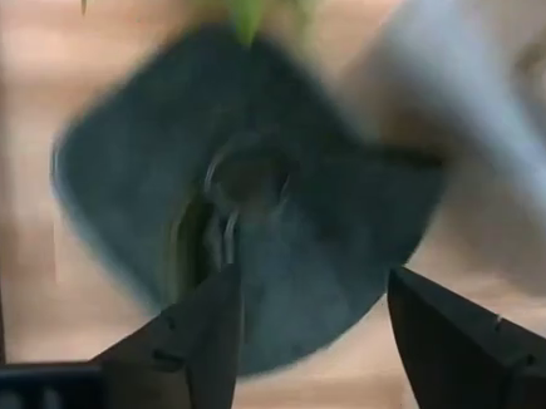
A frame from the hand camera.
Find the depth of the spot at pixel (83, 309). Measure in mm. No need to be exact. The depth is 270 millimetres.
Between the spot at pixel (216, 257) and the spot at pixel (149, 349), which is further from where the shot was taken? It's the spot at pixel (216, 257).
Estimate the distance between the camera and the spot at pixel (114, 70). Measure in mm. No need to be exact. Around 265 millimetres.
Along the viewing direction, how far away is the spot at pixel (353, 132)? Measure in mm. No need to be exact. Around 279 millimetres.
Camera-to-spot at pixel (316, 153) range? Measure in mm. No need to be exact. About 274 millimetres from the camera.
